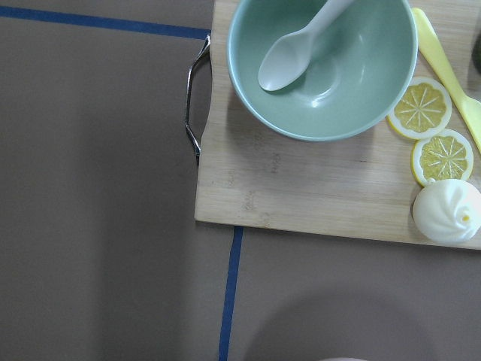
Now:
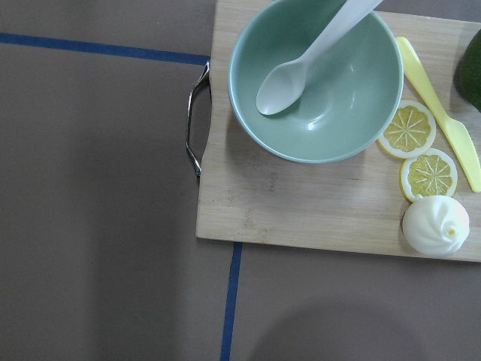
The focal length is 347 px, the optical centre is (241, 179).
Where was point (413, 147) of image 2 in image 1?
[427, 127]
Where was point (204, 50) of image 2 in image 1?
[205, 22]
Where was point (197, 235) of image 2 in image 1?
[196, 218]
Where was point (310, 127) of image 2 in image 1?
[315, 103]
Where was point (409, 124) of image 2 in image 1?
[423, 103]
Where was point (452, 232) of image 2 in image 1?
[466, 218]
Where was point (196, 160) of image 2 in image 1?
[195, 140]
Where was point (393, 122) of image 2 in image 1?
[405, 101]
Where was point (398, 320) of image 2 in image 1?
[406, 310]
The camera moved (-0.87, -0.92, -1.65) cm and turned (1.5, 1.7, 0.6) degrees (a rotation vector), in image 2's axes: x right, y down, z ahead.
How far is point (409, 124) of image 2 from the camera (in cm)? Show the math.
In image 1: (423, 103)
Lens distortion: small
Corrected for the turn = (423, 103) rotated by (-1.5, -1.7, -0.6) degrees = (408, 112)
Shift in y = 112 - 124 = -12 px
Pixels from centre = 112 - 179 = -67 px
Depth = (focal length · move down - pixels from centre · move ahead) / shift = (347 · (-0.92) - (-67) · (-1.65)) / (-12) = (-319.24 - 110.55) / (-12) = -429.79 / (-12) = 35.8 cm
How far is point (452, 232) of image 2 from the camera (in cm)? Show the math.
In image 1: (466, 218)
Lens distortion: small
Corrected for the turn = (466, 218) rotated by (-1.5, -1.7, -0.6) degrees = (453, 224)
Shift in y = 224 - 232 = -8 px, too small to triangulate
Depth ≈ 32.1 cm
